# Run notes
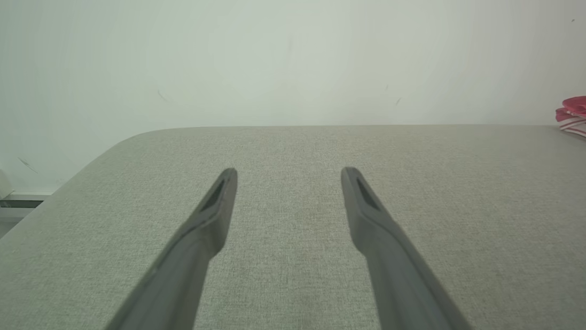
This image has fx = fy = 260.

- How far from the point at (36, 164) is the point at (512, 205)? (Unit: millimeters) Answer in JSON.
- {"estimate_mm": 1085}
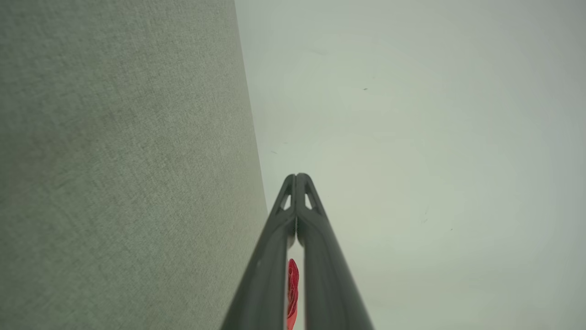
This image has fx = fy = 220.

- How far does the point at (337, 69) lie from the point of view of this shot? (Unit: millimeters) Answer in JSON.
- {"estimate_mm": 462}
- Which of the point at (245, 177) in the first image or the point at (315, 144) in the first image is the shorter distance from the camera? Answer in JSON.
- {"estimate": "point at (245, 177) in the first image"}
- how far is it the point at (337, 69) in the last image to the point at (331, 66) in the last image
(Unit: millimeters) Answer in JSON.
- {"estimate_mm": 14}
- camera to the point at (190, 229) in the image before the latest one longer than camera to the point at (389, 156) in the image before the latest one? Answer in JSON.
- {"estimate": false}
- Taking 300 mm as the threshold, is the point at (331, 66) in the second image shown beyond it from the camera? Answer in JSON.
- {"estimate": true}
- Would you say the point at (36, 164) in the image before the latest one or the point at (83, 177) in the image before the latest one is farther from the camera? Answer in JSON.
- {"estimate": "point at (36, 164) in the image before the latest one"}
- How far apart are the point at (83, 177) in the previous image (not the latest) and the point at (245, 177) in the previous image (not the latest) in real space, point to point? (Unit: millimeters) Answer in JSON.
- {"estimate_mm": 245}
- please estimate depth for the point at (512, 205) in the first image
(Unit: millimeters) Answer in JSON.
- {"estimate_mm": 281}
